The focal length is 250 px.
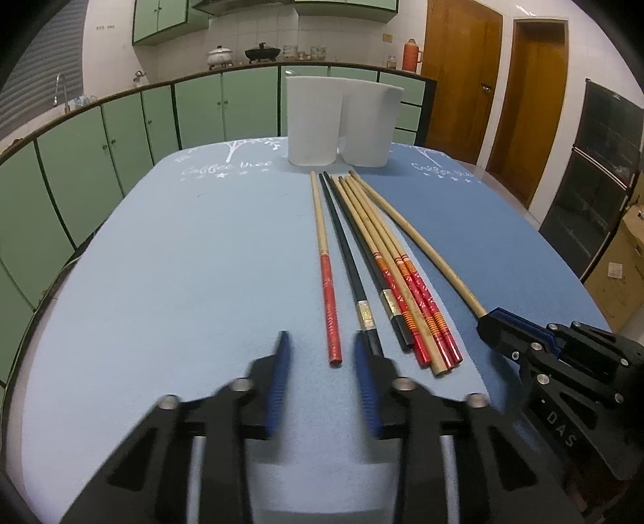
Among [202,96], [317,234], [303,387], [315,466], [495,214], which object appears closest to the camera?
[315,466]

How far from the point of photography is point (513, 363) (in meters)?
0.118

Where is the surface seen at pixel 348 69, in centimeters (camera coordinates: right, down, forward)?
(19.8, -149.7, 134.0)

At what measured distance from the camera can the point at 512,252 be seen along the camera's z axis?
20.6 cm

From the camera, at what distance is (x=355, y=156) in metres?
0.311

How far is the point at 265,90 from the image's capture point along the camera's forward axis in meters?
1.473

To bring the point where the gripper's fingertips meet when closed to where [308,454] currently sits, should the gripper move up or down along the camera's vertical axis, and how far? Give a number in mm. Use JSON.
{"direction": "down", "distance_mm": 44}

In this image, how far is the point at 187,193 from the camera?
24.6cm

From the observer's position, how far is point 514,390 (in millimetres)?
105

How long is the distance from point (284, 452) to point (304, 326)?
70 mm

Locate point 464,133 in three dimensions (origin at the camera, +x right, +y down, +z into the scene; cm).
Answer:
(156.1, -153.5, 204.0)

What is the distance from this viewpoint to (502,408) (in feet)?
0.320

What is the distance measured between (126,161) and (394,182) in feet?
5.589

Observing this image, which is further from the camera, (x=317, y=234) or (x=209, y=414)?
(x=317, y=234)

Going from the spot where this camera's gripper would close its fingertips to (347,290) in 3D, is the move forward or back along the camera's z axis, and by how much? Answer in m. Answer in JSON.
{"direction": "forward", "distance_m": 0.027}

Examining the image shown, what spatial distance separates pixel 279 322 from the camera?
0.451 feet

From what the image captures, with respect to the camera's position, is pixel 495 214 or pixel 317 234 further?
pixel 495 214

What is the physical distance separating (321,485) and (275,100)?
207.2cm

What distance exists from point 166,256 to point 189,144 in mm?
2217

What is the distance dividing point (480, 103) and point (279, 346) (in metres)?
3.008

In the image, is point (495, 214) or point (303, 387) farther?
point (495, 214)

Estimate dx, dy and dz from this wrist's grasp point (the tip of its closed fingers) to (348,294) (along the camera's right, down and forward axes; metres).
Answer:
(0.017, -0.022, 0.024)

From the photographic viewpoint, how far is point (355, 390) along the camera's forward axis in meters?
0.111

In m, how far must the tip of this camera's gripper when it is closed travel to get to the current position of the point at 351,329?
0.018

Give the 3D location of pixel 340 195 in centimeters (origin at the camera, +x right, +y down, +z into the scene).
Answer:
(1.9, -8.0, 24.2)

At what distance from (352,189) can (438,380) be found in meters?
0.208

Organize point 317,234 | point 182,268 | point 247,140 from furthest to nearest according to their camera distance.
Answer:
point 247,140, point 317,234, point 182,268
